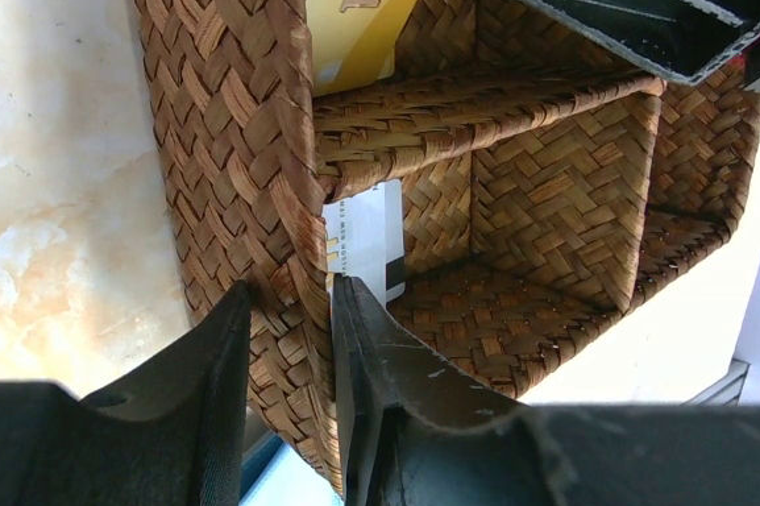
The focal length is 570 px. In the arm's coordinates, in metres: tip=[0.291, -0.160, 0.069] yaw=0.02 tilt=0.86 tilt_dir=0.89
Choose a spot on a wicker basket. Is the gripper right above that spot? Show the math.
Wicker basket: pixel (570, 168)
Spot straight below the gripper: (198, 241)
Gap right in the image ~ 0.142 m
Gap up in the image ~ 0.018 m
Image right, in the arm's axes = (cos(yaw), sin(yaw)) = (cos(0.02), sin(0.02)) = (1.000, 0.020)
Image up, in the arm's axes = (-sin(yaw), cos(yaw)) = (-0.020, 1.000)
Move = gap right * image right + gap up * image up = 0.142 * (1.000, 0.020) + 0.018 * (-0.020, 1.000) = (0.142, 0.021) m
Target = tip + move = (0.291, -0.160) + (0.142, 0.021) = (0.433, -0.139) m
Distance to move = sqrt(0.142**2 + 0.021**2) = 0.144 m
Lined up (within 0.02 m)? 0.144 >= 0.02, so no
